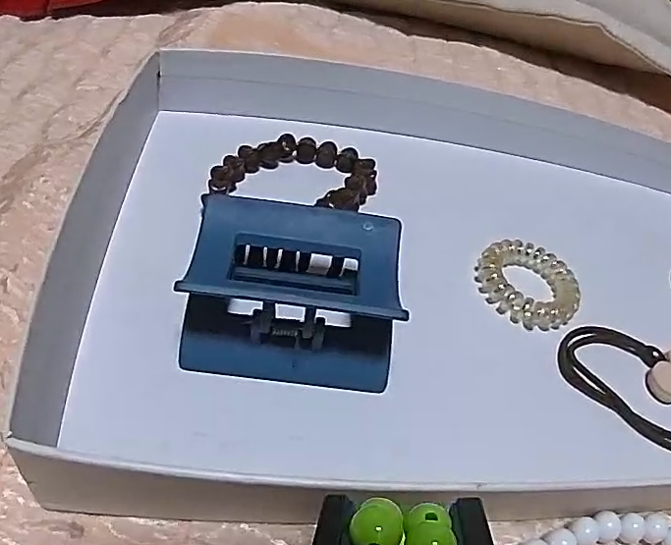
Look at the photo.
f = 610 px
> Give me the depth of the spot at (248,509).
About 14cm
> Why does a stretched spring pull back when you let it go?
Stretching stores elastic energy in the spring, and that energy is released as it returns to its original shape.
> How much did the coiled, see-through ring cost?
The photo can't tell us its price.
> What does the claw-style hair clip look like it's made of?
Plastic
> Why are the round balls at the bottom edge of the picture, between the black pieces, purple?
They're actually bright green.
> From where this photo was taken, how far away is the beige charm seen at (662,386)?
About 20cm
